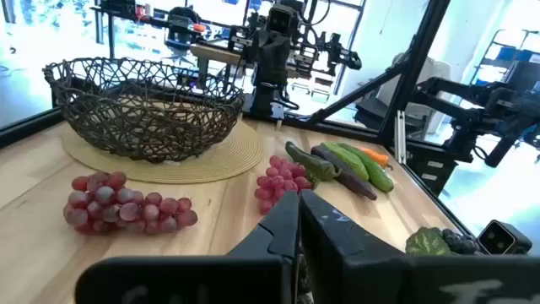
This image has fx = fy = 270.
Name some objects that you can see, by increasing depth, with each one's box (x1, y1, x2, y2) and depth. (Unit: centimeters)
red grape bunch: [63, 172, 197, 234], 27.8 cm
dark grape bunch: [437, 228, 482, 255], 32.4 cm
red grape bunch: [255, 155, 313, 215], 40.1 cm
purple eggplant: [310, 145, 377, 200], 49.0 cm
green cucumber: [285, 142, 341, 182], 49.7 cm
green cucumber: [338, 143, 394, 193], 52.9 cm
green cucumber: [322, 143, 370, 181], 54.2 cm
round woven placemat: [62, 122, 263, 184], 54.8 cm
orange carrot: [360, 148, 389, 168], 61.6 cm

